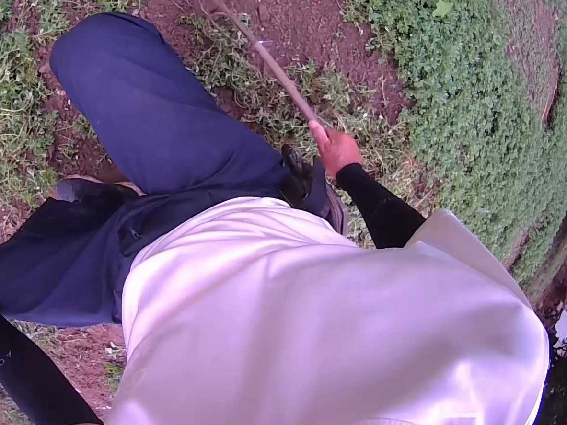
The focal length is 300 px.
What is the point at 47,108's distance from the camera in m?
0.524

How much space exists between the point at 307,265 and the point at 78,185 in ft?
2.198

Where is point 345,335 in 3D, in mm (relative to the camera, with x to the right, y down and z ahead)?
(44, 80, 180)

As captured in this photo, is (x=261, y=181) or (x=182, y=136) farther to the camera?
(x=261, y=181)

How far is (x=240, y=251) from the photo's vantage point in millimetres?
286

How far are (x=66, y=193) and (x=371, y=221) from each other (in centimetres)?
74.9

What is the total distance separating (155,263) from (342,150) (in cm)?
39.6

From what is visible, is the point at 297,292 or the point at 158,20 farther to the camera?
the point at 158,20

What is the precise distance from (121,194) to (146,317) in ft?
1.465

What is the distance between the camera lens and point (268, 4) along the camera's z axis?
62.5cm

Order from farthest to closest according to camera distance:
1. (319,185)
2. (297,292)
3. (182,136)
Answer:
1. (319,185)
2. (182,136)
3. (297,292)

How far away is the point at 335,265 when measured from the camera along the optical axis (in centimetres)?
23.8

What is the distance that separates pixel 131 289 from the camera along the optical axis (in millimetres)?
308

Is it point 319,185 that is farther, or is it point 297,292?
point 319,185

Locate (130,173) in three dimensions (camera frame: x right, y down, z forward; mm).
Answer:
(-207, -55, 362)

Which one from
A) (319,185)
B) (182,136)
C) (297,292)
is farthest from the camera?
(319,185)

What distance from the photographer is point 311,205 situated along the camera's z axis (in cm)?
38.3

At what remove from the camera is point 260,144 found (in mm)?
420

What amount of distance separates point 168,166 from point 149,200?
7.5cm

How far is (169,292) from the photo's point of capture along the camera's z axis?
276 mm

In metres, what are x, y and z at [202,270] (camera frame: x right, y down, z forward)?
(-0.079, 0.057, 0.279)

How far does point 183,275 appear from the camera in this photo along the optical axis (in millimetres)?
280

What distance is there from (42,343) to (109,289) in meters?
0.960
